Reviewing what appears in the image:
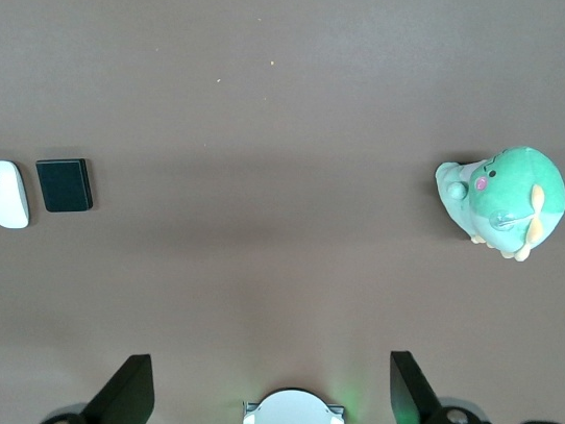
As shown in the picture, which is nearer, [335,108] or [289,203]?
[335,108]

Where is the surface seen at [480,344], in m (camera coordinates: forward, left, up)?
(0.682, -0.343, -0.230)

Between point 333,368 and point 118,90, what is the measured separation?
1.915 feet

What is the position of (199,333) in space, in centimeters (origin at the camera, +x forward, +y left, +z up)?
(72.4, 14.7, -21.8)

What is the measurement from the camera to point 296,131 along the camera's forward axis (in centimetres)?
60.5

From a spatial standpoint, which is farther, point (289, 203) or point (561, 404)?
point (561, 404)

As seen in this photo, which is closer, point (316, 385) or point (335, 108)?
point (335, 108)

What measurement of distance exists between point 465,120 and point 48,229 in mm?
691

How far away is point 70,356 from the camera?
2.504ft

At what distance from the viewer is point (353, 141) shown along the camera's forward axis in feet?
1.973

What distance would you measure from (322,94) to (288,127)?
7.0 centimetres

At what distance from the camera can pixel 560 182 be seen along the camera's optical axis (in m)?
0.433

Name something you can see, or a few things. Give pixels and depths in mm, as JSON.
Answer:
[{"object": "mouse", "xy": [6, 194], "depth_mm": 658}, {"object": "phone", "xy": [64, 185], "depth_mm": 646}]

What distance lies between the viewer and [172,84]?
23.69 inches

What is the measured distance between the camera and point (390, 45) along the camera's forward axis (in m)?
0.559

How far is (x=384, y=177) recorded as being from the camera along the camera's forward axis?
61.3 centimetres

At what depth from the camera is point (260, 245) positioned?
2.177 ft

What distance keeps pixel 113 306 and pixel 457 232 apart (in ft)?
1.968
